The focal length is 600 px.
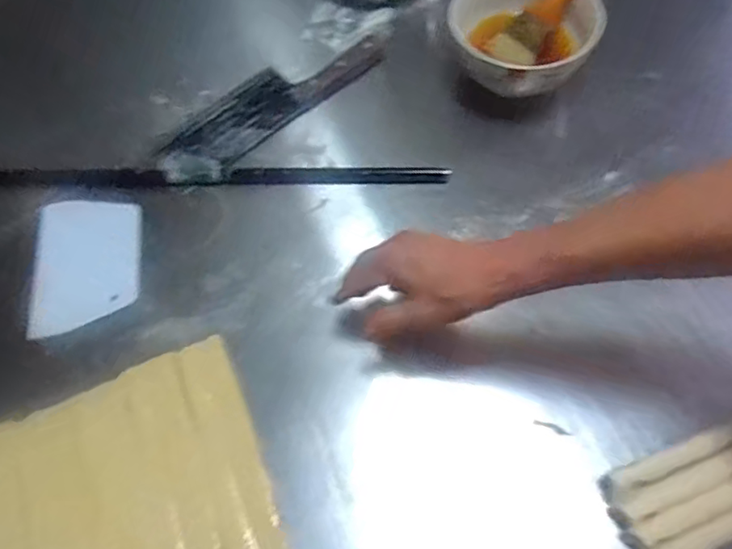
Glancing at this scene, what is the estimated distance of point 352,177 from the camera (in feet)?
2.06

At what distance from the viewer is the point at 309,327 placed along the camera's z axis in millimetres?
564

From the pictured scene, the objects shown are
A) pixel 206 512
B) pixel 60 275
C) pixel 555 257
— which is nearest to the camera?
pixel 555 257

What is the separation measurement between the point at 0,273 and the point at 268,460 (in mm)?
338

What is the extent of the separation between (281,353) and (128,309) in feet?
0.52

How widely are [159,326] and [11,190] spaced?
24.3cm

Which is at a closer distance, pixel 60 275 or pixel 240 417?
pixel 240 417

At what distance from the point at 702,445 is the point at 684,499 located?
4.7 centimetres

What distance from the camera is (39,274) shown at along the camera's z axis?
1.962 ft

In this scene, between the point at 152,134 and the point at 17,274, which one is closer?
the point at 17,274

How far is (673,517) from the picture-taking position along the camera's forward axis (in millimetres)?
445

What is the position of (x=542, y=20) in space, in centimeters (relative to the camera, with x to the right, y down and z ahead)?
(19.3, -27.8, 65.4)

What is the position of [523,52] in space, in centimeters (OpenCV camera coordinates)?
(17.5, -24.6, 66.5)

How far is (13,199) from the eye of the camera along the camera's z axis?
0.64 m

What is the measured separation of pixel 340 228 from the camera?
2.017 ft

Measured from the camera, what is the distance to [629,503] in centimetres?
45.4

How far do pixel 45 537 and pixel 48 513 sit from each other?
0.02 meters

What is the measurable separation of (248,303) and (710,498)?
0.42 m

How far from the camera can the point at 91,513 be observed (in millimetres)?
495

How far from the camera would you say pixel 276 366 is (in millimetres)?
549

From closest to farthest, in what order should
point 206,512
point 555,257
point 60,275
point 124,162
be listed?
1. point 555,257
2. point 206,512
3. point 60,275
4. point 124,162

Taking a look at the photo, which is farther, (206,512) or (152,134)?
(152,134)

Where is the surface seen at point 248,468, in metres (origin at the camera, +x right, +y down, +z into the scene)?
(-0.099, 0.164, 0.505)
